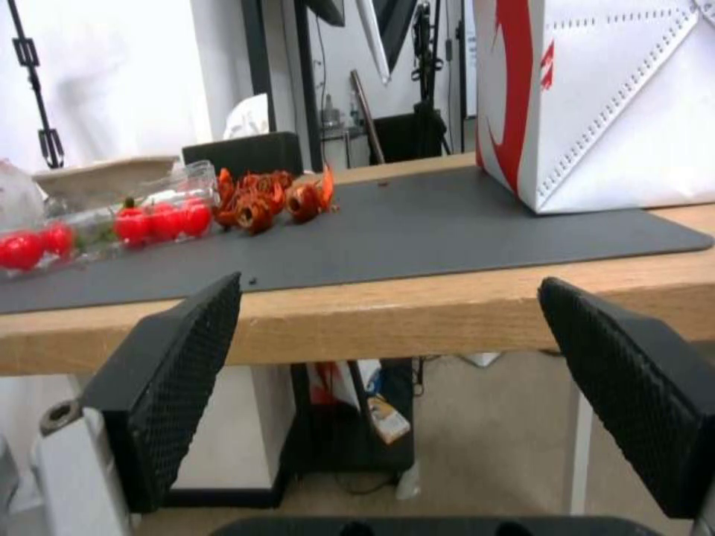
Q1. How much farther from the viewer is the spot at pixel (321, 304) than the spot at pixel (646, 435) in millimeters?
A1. Close to 115 mm.

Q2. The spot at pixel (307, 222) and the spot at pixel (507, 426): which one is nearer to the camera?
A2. The spot at pixel (307, 222) is nearer.

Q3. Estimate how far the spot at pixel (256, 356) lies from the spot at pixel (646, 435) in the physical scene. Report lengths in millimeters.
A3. ~170 mm

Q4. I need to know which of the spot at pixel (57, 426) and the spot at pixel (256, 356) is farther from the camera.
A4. the spot at pixel (256, 356)

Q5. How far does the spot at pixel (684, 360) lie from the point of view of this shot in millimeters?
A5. The spot at pixel (684, 360) sits about 75 mm away.

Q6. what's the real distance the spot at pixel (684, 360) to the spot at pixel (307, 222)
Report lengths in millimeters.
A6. My estimate is 321 mm.

